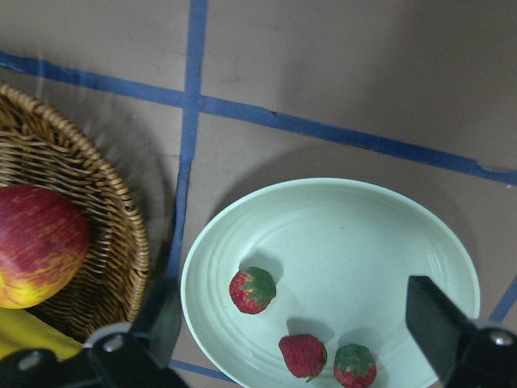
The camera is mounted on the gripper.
Tap the blue tape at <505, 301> on its right side, camera view. Does the blue tape end up closer or farther, relative to the strawberry at <252, 286>? closer
Is the claim 'the blue tape is not on the left side of the photo' correct? yes
Nudging the plate at <340, 242> so it sits nearer the image's vertical centre line means moving it which way, left or right? left
Where would the plate at <340, 242> land, bottom or top, once the image is given a quarter-turn counterclockwise? top
